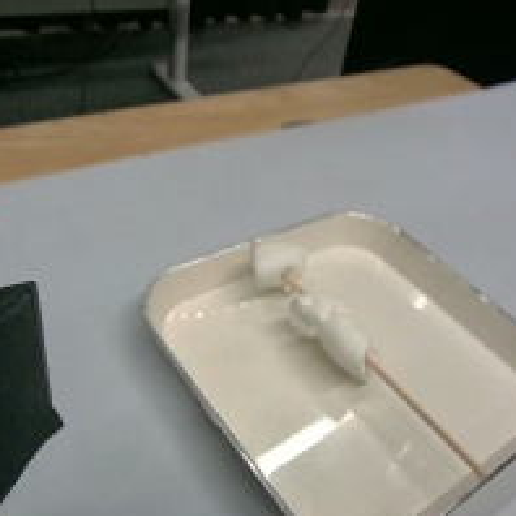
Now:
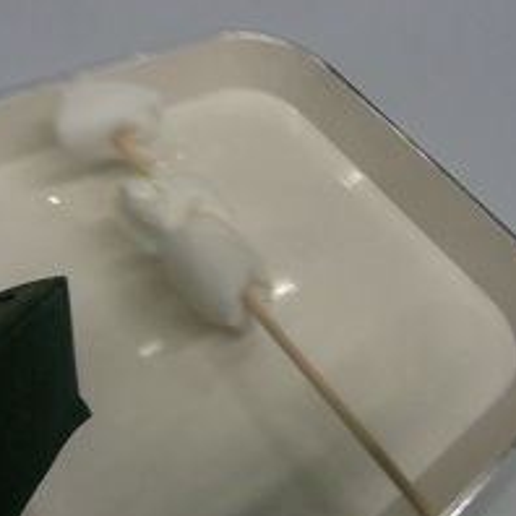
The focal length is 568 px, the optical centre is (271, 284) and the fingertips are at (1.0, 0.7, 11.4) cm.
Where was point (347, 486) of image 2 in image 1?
[435, 468]
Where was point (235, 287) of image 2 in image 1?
[362, 353]
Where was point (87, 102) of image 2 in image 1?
[271, 253]
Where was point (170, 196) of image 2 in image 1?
[321, 303]
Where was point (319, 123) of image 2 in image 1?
[397, 266]
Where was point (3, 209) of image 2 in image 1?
[213, 315]
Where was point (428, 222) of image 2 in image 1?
[472, 325]
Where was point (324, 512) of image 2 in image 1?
[421, 481]
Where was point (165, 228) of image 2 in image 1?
[321, 320]
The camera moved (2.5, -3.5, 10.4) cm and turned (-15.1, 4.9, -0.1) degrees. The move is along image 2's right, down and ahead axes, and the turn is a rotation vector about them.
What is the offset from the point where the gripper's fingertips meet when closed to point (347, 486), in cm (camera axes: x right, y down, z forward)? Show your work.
Same point in image 1: (435, 468)
Lens distortion: small
Without the rotation = (435, 468) rotated by (15.1, -4.9, 0.1) degrees = (377, 310)
Parallax in y = 310 − 486 = -176 px
Pixels from centre = 310 − 284 = 26 px
Depth = (focal length × move down − pixels from centre × move ahead) / parallax = (568 × (-3.5) − 26 × 10.4) / (-176) = (-1988 − 270.4) / (-176) = -2258.4 / (-176) = 12.8 cm
Right of the camera = (x − centre x) × depth / focal length = (347 − 271) × 12.8 / 568 = 1.7 cm
Down from the camera = (y − centre y) × depth / focal length = (486 − 284) × 12.8 / 568 = 4.6 cm
From the fingertips = (right, down, depth) − fingertips = (1.7, 4.6, 12.8) − (1.0, 0.7, 11.4) = (0.7, 3.9, 1.4) cm
Between the fingers? no
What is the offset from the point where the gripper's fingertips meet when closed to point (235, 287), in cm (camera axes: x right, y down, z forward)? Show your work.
Same point in image 1: (362, 353)
Lens distortion: small
Without the rotation = (362, 353) rotated by (15.1, -4.9, 0.1) degrees = (313, 203)
Parallax in y = 203 − 287 = -84 px
Pixels from centre = 203 − 284 = -81 px
Depth = (focal length × move down − pixels from centre × move ahead) / parallax = (568 × (-3.5) − (-81) × 10.4) / (-84) = (-1988 − (-842.4)) / (-84) = -1145.6 / (-84) = 13.6 cm
Right of the camera = (x − centre x) × depth / focal length = (235 − 271) × 13.6 / 568 = -0.9 cm
Down from the camera = (y − centre y) × depth / focal length = (287 − 284) × 13.6 / 568 = 0.1 cm
From the fingertips = (right, down, depth) − fingertips = (-0.9, 0.1, 13.6) − (1.0, 0.7, 11.4) = (-1.9, -0.6, 2.2) cm
Between the fingers? no
